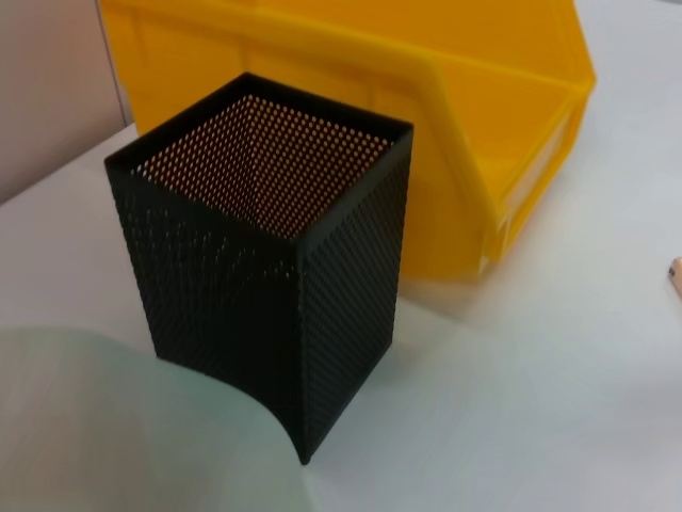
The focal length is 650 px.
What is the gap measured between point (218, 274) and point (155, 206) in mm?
28

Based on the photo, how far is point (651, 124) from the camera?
0.43 meters

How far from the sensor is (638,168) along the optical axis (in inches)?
15.38

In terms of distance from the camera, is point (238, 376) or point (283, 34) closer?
point (238, 376)

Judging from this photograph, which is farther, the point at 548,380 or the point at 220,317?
the point at 548,380

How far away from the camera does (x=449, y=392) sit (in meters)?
0.27

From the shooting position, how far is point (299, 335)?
19.5 cm

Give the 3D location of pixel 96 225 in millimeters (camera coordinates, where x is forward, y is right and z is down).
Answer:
(352, -128, -18)

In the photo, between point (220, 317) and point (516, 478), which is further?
point (516, 478)

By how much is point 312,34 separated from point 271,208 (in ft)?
0.23

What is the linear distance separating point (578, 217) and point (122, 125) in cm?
29.5

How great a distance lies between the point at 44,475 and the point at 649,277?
281 mm

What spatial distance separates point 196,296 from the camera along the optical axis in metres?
0.21

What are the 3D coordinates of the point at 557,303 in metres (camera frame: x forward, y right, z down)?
(0.306, 0.105, 0.021)

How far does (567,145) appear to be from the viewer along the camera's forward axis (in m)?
0.35

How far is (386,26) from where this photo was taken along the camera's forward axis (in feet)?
1.23

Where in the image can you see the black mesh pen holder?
[268, 289]

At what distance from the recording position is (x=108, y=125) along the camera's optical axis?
428 millimetres
